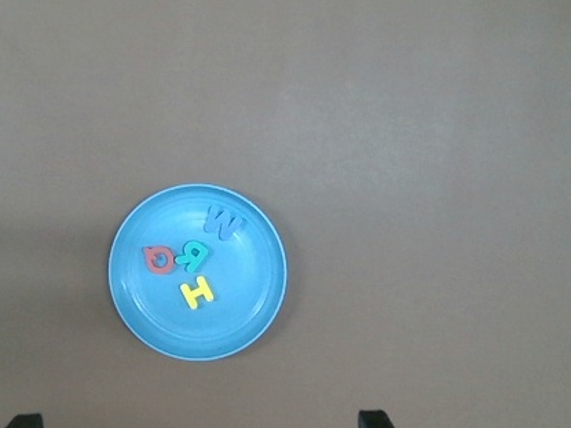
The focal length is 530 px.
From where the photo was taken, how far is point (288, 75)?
602mm

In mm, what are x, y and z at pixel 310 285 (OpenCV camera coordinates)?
(27, 82, 614)

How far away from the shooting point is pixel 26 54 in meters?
0.582

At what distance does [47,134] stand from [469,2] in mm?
496

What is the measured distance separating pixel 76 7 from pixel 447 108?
432 millimetres

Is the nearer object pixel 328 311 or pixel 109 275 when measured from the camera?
pixel 109 275

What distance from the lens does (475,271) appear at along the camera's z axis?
2.053 ft

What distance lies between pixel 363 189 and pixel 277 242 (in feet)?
0.384

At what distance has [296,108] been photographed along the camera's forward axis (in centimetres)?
60.4

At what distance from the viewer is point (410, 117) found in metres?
0.613

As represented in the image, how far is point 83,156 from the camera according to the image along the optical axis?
23.27 inches

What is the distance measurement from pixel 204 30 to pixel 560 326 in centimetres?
52.8

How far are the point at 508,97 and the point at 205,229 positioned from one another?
369 millimetres

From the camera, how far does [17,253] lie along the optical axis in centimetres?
59.1

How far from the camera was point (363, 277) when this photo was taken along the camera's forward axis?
61.8 cm

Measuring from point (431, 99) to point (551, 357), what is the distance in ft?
1.074

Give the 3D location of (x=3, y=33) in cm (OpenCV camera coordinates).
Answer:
(-32.0, -20.5, 57.9)

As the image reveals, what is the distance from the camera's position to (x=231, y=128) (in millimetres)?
600

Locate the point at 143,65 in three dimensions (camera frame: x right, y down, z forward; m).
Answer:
(-0.160, -0.167, 0.591)

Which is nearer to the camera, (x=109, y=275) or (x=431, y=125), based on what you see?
(x=109, y=275)
